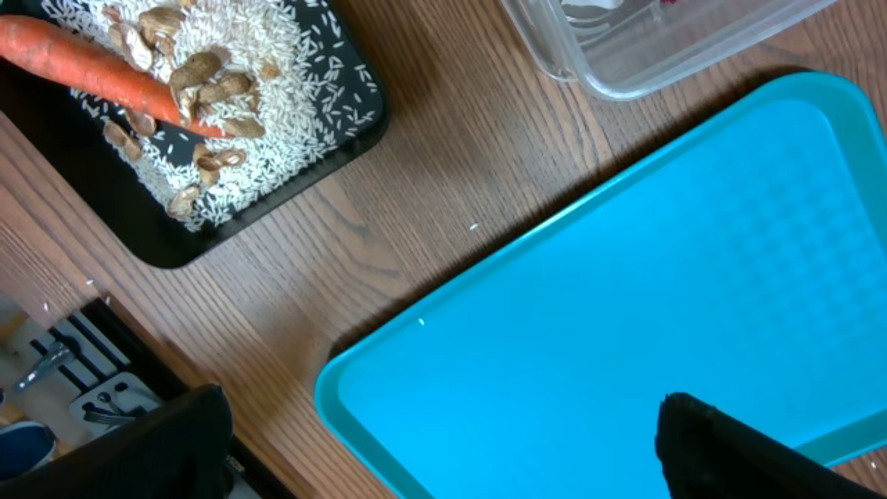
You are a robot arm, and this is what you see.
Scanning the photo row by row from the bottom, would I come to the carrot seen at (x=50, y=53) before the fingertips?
nope

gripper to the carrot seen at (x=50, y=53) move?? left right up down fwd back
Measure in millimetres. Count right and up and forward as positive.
[-218, 62, 197]

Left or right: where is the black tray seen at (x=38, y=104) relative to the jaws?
left

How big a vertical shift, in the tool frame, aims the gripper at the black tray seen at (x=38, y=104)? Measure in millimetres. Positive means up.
33

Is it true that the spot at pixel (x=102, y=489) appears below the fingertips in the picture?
yep

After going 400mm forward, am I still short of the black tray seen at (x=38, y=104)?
nope

